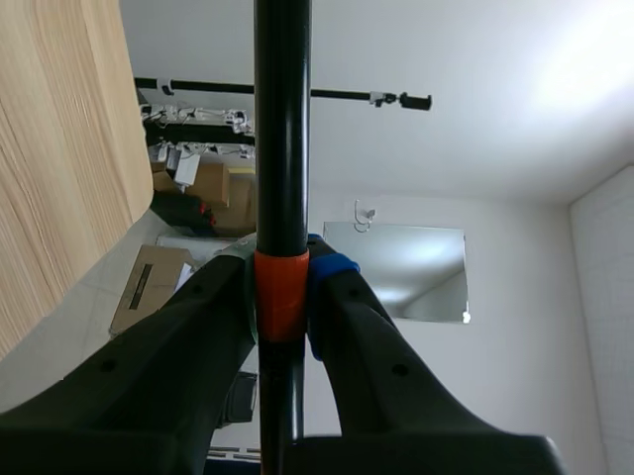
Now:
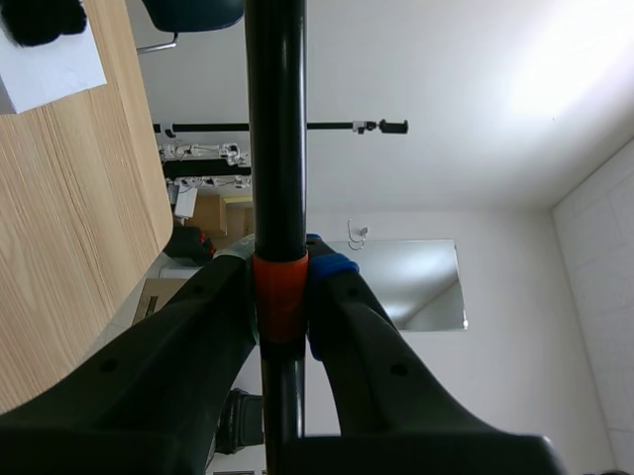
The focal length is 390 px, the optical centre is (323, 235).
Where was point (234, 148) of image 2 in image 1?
[240, 115]
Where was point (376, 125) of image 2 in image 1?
[397, 98]
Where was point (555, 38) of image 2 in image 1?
[603, 15]
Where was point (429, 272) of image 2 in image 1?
[435, 261]
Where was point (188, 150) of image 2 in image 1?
[192, 114]
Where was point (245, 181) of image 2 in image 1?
[250, 151]
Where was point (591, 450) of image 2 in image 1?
[584, 455]
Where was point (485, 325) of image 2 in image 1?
[488, 319]
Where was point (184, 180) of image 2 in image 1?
[187, 145]
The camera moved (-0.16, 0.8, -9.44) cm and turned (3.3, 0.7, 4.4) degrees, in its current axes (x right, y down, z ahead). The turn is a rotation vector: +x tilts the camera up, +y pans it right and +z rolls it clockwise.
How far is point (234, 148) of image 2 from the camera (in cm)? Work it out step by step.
In image 1: (240, 115)
Lens distortion: small
Without the rotation = (240, 115) rotated by (-3.3, -0.7, -4.4) degrees = (228, 146)
Parallax in x = 228 - 234 = -6 px, too small to triangulate
Estimated depth ~ 175.5 cm
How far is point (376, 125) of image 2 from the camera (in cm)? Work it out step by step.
In image 1: (397, 98)
Lens distortion: small
Without the rotation = (397, 98) rotated by (-3.3, -0.7, -4.4) degrees = (381, 118)
Parallax in y = 118 - 125 = -7 px, too small to triangulate
Estimated depth ~ 108.1 cm
